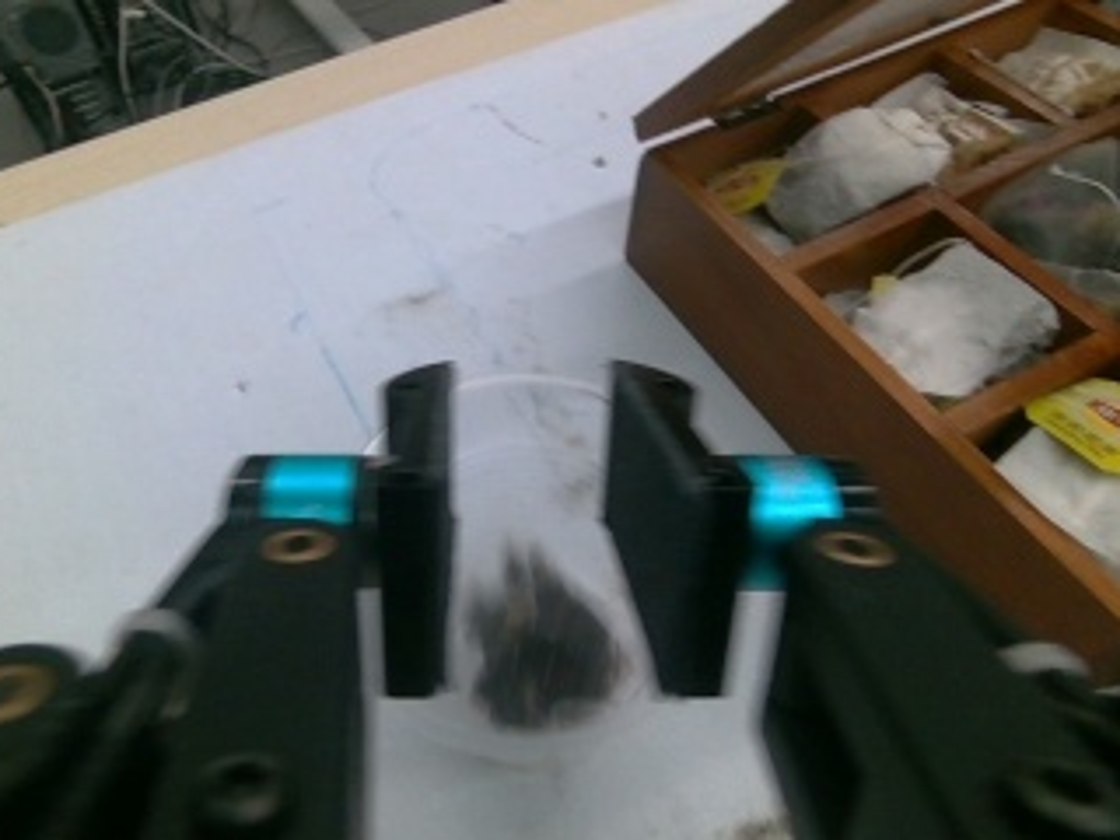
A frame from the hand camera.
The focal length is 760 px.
Q1. The hinged lid at [736, 75] to the dark teabag at [551, 673], how far? I need it in inches. A rough figure will do. Spell it out.
A1. Seven inches.

Q2. More than 4 inches wide: is that true of the dark teabag at [551, 673]? (yes/no)
A2. No.

